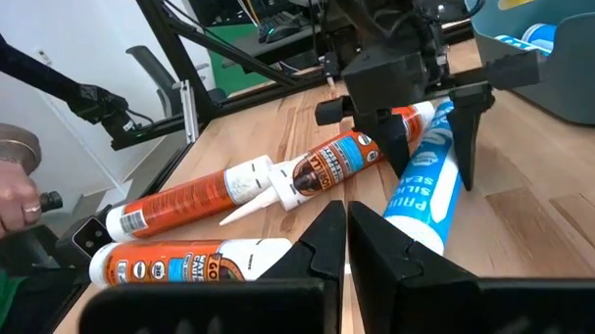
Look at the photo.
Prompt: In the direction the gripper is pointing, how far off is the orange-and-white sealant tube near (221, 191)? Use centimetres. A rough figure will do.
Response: 26 cm ahead.

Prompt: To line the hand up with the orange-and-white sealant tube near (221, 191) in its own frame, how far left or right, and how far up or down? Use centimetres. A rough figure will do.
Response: Shift 13 cm left and 12 cm down.

